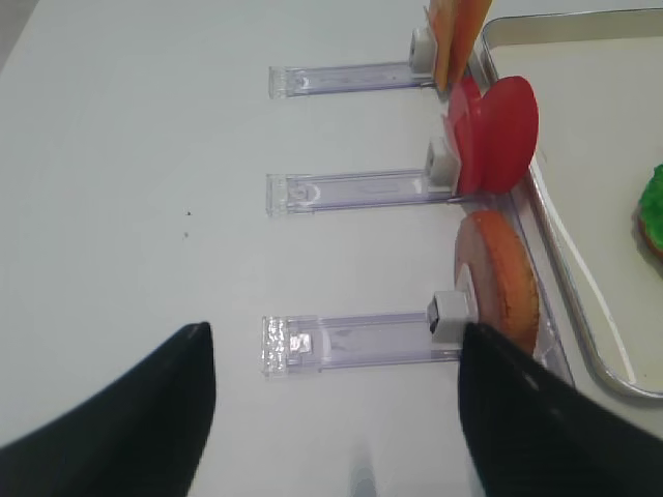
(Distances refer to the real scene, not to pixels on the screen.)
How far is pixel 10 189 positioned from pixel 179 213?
148 mm

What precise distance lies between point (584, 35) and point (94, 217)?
1.540 ft

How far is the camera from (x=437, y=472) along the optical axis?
11.11 inches

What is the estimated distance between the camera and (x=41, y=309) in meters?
0.355

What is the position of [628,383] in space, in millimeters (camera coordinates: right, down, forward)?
(171, 91, 297)

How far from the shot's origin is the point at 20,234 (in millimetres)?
393

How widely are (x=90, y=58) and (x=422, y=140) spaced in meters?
0.350

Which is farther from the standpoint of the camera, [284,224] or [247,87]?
[247,87]

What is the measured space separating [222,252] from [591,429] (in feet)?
1.061

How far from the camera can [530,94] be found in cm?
33.6

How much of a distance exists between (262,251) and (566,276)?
0.210m

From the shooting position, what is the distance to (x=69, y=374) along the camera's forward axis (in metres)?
0.327

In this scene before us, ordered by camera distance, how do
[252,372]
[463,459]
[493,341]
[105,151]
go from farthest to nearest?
1. [105,151]
2. [252,372]
3. [463,459]
4. [493,341]

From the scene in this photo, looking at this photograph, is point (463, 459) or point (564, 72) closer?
point (463, 459)

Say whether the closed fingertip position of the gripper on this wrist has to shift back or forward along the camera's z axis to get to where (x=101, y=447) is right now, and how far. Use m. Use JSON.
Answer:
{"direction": "back", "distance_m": 0.052}

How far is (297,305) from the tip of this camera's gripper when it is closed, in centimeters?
22.9

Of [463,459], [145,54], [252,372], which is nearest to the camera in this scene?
[463,459]

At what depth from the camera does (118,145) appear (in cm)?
44.6

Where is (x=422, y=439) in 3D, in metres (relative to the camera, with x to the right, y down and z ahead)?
(0.051, 0.122, 0.292)

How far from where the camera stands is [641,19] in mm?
478

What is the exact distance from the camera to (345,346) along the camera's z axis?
32.7 cm

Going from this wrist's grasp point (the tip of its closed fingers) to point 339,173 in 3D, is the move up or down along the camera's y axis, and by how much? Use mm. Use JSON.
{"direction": "up", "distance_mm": 71}

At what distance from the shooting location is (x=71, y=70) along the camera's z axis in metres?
0.511

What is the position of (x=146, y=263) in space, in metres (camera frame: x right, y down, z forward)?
(-0.136, 0.027, 0.372)

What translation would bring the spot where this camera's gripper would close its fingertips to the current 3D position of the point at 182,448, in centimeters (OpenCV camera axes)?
(-3.0, 1.5, -2.2)

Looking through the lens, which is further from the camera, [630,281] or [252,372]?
[630,281]

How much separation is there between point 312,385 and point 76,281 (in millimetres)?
189
